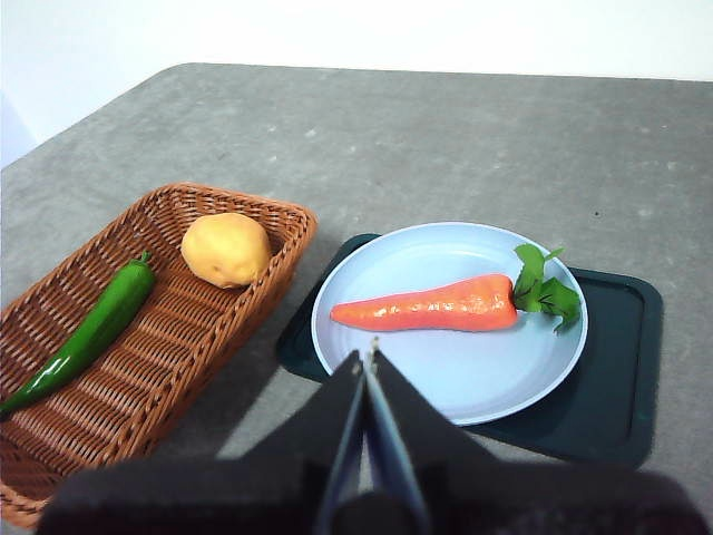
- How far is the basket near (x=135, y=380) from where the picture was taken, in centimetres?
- Approximately 39 centimetres.
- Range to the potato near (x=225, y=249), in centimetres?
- Approximately 40 centimetres.
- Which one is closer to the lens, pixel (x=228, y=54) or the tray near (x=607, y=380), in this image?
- The tray near (x=607, y=380).
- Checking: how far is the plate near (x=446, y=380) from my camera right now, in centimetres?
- Approximately 35 centimetres.
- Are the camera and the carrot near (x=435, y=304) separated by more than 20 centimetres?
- Yes.
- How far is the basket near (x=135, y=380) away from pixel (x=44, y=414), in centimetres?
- Approximately 7 centimetres.
